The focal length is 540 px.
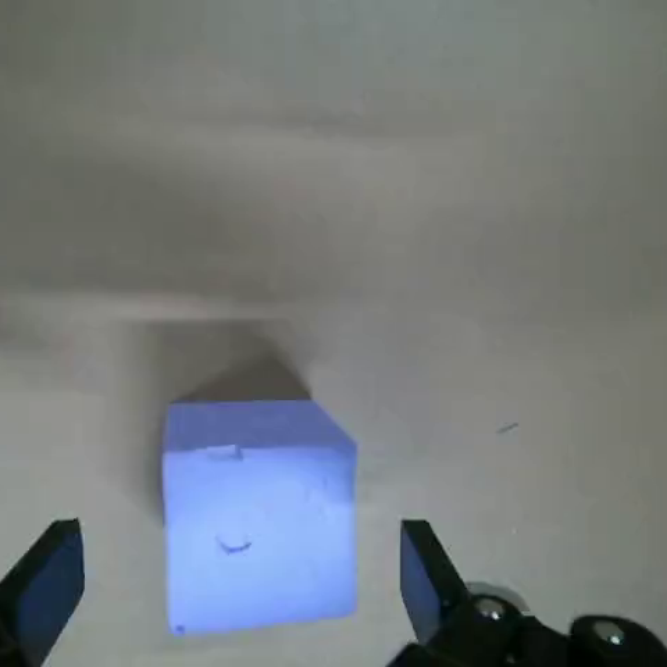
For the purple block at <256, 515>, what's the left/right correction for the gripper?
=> right: 0.003 metres
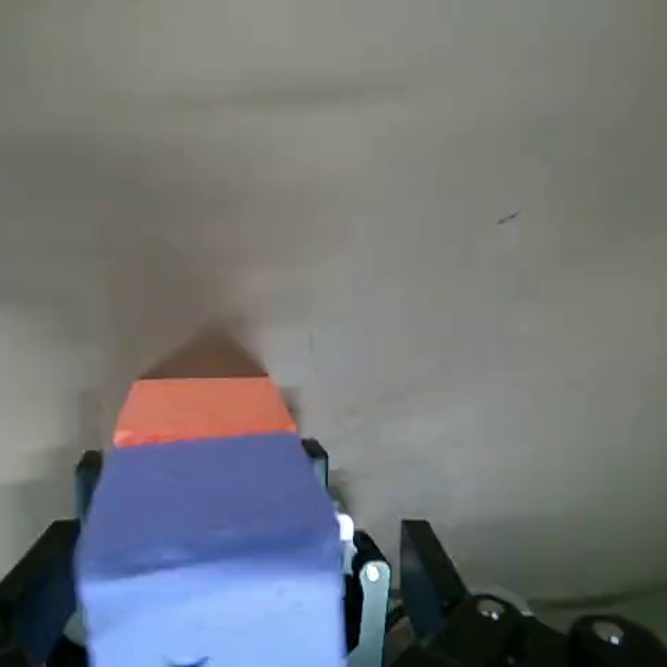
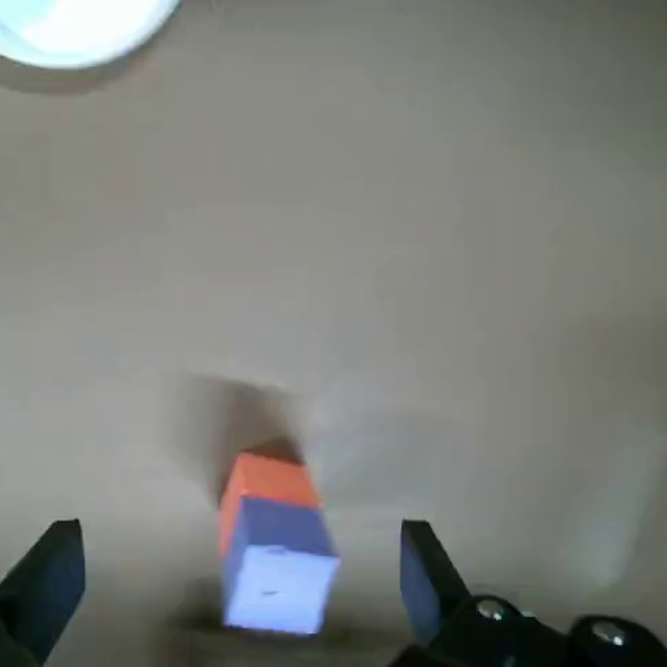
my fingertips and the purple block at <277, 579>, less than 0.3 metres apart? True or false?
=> true
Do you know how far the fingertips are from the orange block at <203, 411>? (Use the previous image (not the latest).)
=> 0.045 metres
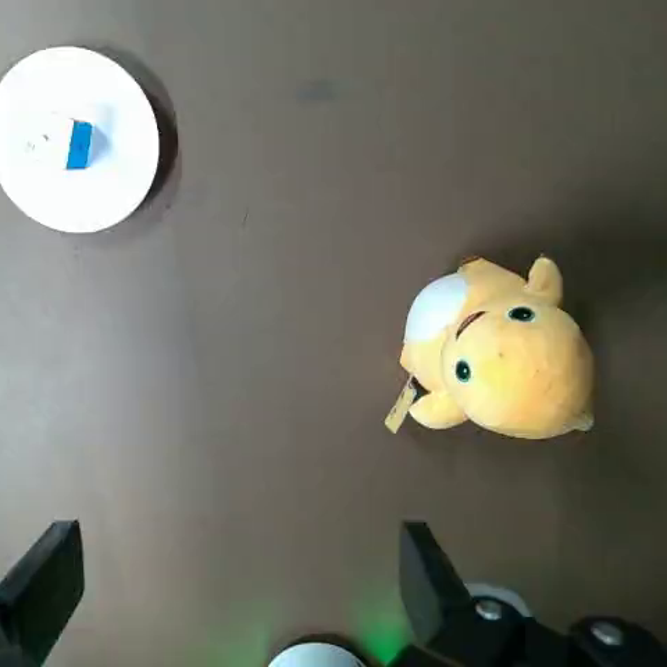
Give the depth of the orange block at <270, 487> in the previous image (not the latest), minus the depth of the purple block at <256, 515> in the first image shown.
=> 0.241 metres
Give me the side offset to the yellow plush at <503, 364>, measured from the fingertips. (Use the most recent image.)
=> right: 0.175 metres
